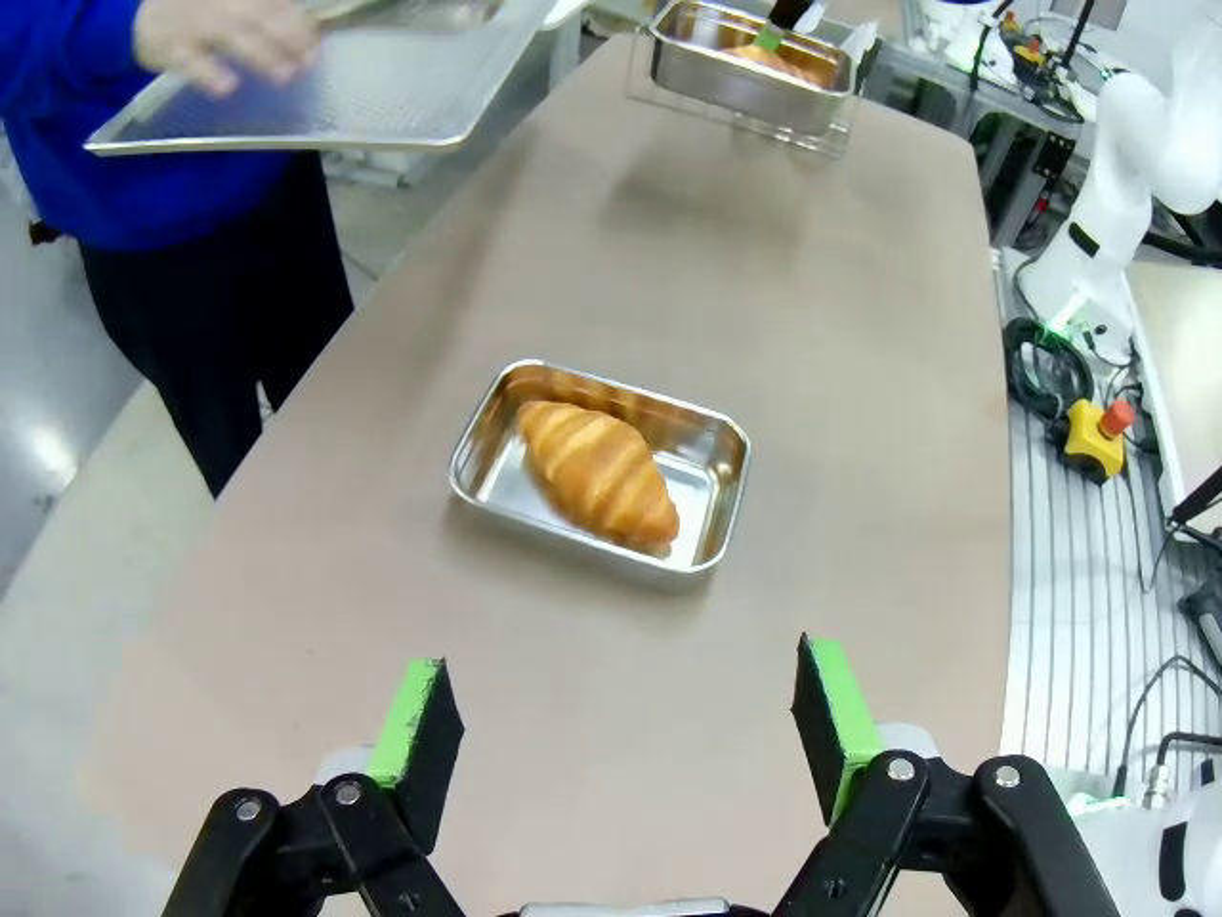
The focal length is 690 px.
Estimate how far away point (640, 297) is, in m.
0.620
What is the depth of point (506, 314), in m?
0.591
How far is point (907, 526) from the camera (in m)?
0.512
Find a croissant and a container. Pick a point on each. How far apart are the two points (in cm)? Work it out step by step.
Croissant: pixel (592, 459), depth ≈ 46.6 cm
Container: pixel (701, 449), depth ≈ 50.9 cm
Gap across the image ≈ 7.9 cm
Depth gap = 50.9 − 46.6 = 4.3 cm
Distance = √(gap across the image² + depth gap²) = √(7.9² + 4.3²) = 9.0 cm
